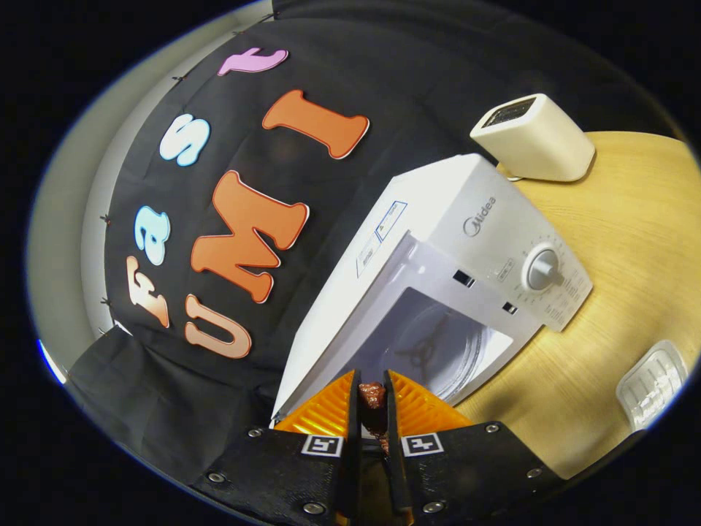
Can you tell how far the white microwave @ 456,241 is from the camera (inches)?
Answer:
Close to 6.1 inches.
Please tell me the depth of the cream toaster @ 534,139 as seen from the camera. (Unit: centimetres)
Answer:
22.6 centimetres.
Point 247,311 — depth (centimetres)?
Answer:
Around 75.2 centimetres.
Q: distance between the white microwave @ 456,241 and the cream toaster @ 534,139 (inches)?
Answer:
Somewhere around 11.6 inches.
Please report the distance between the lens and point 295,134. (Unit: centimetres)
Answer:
Depth: 56.6 centimetres.
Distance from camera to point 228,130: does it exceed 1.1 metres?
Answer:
No
